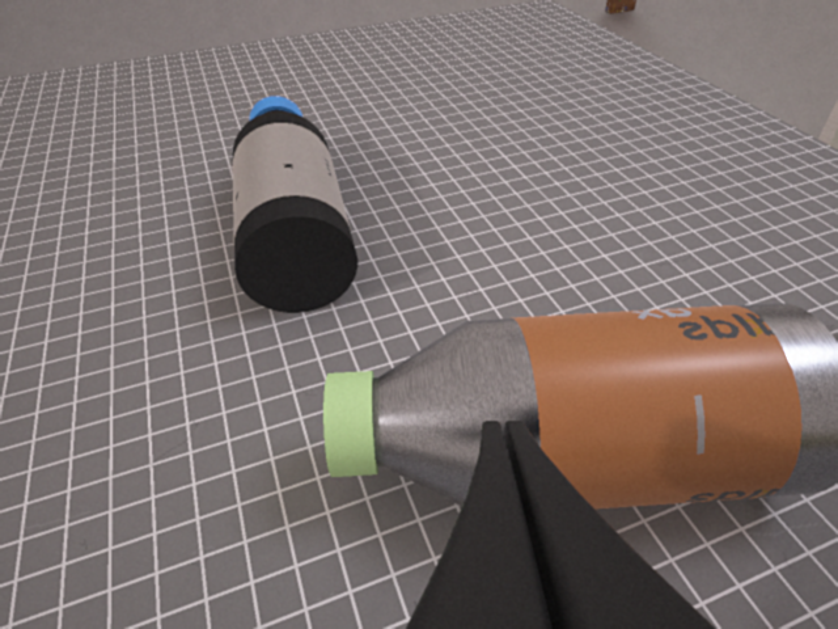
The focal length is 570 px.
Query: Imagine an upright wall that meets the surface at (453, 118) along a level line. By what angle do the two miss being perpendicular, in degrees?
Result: approximately 0 degrees
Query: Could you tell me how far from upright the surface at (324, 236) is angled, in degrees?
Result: approximately 0 degrees
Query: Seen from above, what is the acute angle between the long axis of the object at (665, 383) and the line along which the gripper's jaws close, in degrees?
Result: approximately 4 degrees
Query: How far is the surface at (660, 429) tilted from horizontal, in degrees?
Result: approximately 48 degrees
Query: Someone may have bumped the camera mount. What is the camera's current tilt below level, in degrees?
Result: approximately 44 degrees
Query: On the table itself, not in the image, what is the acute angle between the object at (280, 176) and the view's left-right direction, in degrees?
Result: approximately 76 degrees
